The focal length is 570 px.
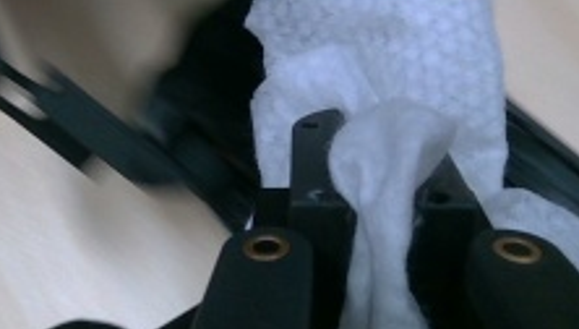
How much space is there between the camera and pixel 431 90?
86mm

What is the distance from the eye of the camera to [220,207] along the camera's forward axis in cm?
12.2

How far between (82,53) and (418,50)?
12.5 centimetres

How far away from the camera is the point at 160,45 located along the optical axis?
176 millimetres

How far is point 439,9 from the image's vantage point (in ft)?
0.279

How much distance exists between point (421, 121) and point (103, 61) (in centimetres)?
12.4

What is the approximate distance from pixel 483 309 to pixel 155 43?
0.463 ft

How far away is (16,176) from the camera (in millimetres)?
162

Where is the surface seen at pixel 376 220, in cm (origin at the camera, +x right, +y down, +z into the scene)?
(1.2, 0.7, 7.5)

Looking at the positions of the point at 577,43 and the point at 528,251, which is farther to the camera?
the point at 577,43

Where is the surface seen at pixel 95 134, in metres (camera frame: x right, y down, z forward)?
(-0.041, -0.006, 0.119)

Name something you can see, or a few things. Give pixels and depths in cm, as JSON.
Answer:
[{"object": "white wet wipe", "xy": [389, 77], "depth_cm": 8.8}]

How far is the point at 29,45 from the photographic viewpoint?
17.8 cm

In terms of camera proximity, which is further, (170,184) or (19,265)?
(19,265)

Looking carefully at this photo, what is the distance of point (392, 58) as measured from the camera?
8.7 cm

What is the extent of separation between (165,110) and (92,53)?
57mm

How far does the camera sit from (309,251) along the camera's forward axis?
0.068 m

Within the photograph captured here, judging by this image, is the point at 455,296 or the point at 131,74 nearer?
the point at 455,296
